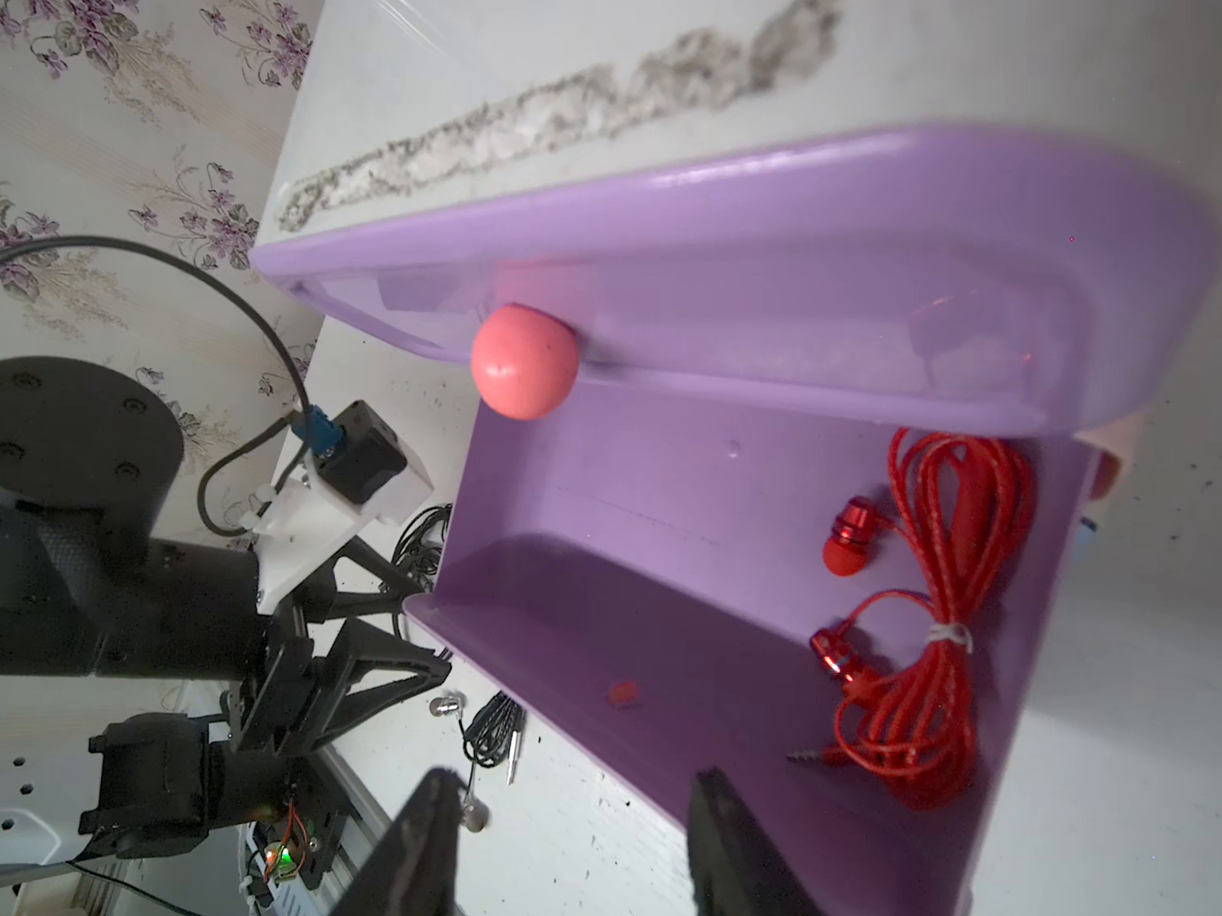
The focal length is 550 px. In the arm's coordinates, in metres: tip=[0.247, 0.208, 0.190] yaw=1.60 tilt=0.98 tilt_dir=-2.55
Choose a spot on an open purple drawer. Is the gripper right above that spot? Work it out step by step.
Open purple drawer: pixel (621, 508)
Going straight down, the gripper lands at: (782, 746)
Gap right in the picture ~ -0.054 m
Gap up in the picture ~ 0.083 m
Picture right, in the arm's axes = (cos(yaw), sin(yaw)) = (cos(1.60), sin(1.60)) = (-0.029, 1.000)
Picture up, in the arm's axes = (-sin(yaw), cos(yaw)) = (-1.000, -0.029)
Move = gap right * picture right + gap up * picture up = -0.054 * (-0.029, 1.000) + 0.083 * (-1.000, -0.029) = (-0.081, -0.056) m
New position = tip + move = (0.247, 0.208) + (-0.081, -0.056) = (0.166, 0.152) m
Length of the move = sqrt((-0.081)**2 + (-0.056)**2) = 0.098 m
Lined up (within 0.02 m)? 0.098 >= 0.02, so no
